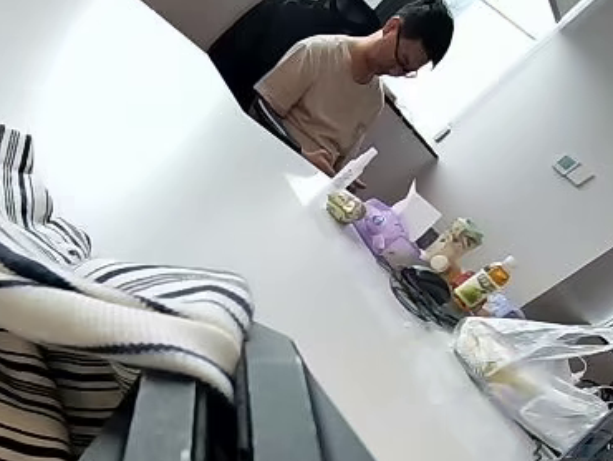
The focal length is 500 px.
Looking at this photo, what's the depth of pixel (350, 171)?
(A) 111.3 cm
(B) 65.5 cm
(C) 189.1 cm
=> A
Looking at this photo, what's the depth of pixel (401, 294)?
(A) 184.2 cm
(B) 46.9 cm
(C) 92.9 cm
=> C
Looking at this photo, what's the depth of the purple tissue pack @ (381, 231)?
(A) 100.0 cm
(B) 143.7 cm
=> A
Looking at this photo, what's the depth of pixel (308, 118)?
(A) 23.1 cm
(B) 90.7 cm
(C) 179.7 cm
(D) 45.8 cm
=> C
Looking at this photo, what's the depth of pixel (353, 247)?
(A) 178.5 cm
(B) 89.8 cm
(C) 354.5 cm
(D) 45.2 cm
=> B
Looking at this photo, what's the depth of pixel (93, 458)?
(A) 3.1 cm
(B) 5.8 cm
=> B
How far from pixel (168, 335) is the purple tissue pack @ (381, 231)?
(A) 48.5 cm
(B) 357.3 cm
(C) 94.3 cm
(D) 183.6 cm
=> C
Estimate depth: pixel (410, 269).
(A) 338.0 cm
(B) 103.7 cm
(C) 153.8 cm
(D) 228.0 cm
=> B
